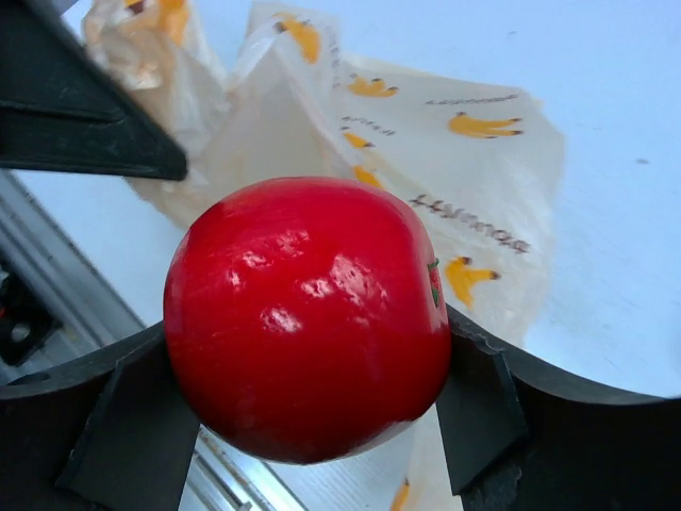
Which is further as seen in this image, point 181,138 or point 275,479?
point 275,479

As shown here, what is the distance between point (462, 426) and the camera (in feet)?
0.345

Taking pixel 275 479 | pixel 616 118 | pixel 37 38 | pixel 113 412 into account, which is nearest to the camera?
pixel 113 412

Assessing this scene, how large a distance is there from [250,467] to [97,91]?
0.353 metres

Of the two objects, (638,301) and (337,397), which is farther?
(638,301)

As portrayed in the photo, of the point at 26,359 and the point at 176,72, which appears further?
the point at 26,359

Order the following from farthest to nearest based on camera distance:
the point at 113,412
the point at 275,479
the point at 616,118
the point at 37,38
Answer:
1. the point at 616,118
2. the point at 275,479
3. the point at 37,38
4. the point at 113,412

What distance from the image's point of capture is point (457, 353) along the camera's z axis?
10.9 cm

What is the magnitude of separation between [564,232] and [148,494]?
16.88 inches

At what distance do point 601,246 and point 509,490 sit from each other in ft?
1.323

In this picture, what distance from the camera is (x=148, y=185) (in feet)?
0.653

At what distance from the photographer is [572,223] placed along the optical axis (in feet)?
1.377

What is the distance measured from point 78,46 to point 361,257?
0.155 meters

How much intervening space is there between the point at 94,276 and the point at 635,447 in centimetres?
52.7

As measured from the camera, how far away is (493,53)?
0.483 metres

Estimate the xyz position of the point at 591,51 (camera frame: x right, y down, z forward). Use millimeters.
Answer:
(285, -239, 468)

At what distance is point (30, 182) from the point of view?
20.27 inches

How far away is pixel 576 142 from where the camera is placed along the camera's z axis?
1.450 feet

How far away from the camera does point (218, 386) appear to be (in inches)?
3.54

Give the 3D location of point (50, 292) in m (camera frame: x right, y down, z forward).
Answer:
(-0.332, 0.035, 0.471)

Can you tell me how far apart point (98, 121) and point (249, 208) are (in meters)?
0.117

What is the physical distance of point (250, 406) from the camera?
8.9 cm

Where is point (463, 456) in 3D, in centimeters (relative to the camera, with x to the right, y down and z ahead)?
(3.1, 4.9, 10.4)
